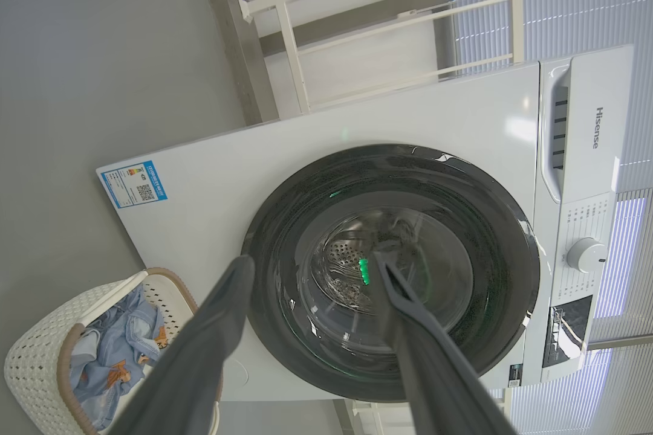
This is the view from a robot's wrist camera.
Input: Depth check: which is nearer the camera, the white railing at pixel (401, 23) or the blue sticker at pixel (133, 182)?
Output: The blue sticker is closest.
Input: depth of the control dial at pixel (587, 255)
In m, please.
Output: It's roughly 0.422 m from the lens.
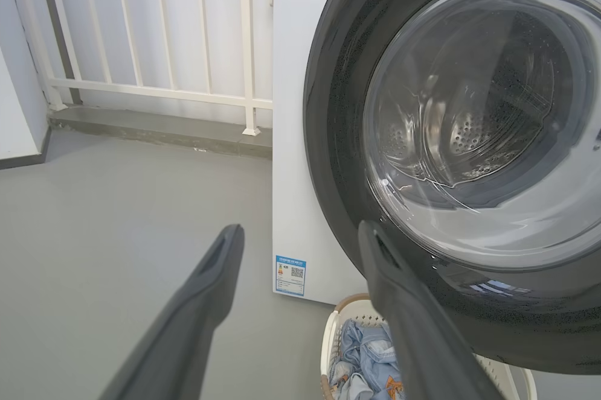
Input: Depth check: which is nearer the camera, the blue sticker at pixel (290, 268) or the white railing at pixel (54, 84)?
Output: The blue sticker is closest.
